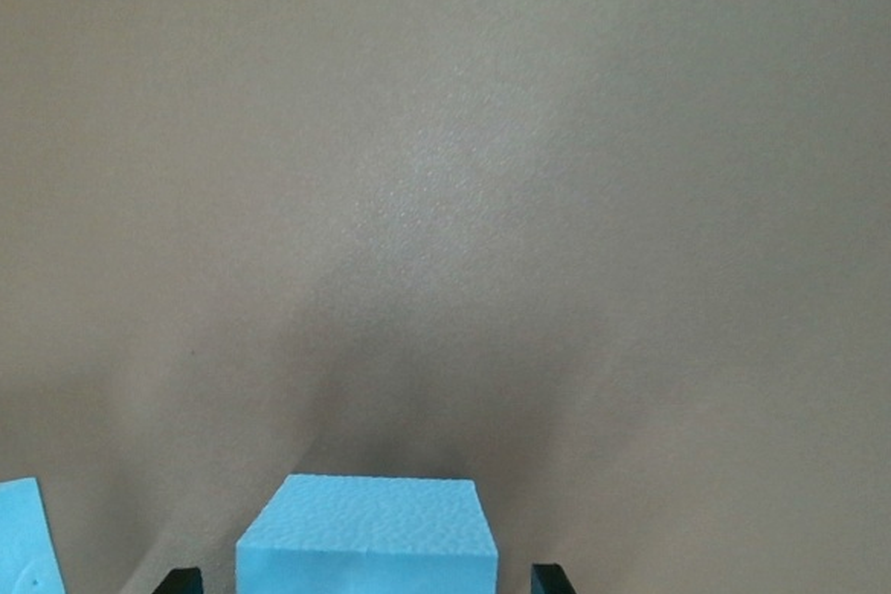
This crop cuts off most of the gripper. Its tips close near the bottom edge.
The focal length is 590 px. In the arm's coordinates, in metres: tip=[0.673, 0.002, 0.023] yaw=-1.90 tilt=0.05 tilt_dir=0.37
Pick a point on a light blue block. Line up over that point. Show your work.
Light blue block: at (366, 591)
Where the gripper would land: (367, 579)
Gap right in the image ~ 0.003 m
Gap up in the image ~ 0.010 m (measured in the arm's xy plane; from this camera angle, the point appears below the landing spot)
Image right, in the arm's axes = (cos(yaw), sin(yaw)) = (cos(-1.90), sin(-1.90)) = (-0.323, -0.946)
Image up, in the arm's axes = (-sin(yaw), cos(yaw)) = (0.946, -0.323)
Move = gap right * image right + gap up * image up = 0.003 * (-0.323, -0.946) + 0.010 * (0.946, -0.323) = (0.008, -0.006) m
Goal = tip + move = (0.673, 0.002) + (0.008, -0.006) = (0.681, -0.004) m
Length of the move = sqrt(0.008**2 + (-0.006)**2) = 0.010 m
Lined up already (within 0.02 m)? 0.010 < 0.02, so yes
